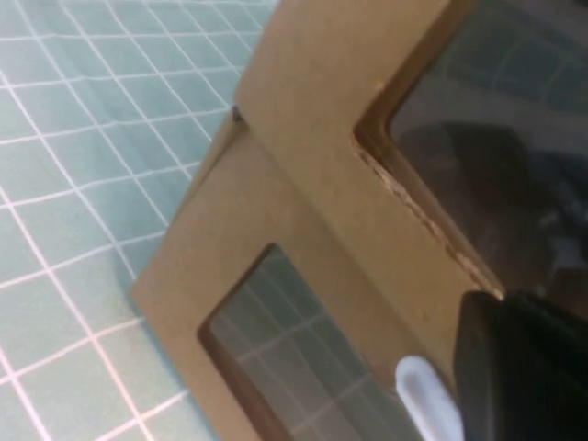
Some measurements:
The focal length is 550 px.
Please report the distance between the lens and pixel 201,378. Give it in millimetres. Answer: 281
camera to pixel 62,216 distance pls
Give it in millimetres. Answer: 336
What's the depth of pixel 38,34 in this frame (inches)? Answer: 17.4
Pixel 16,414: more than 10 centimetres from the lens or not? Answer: yes
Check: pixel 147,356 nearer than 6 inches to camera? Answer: no
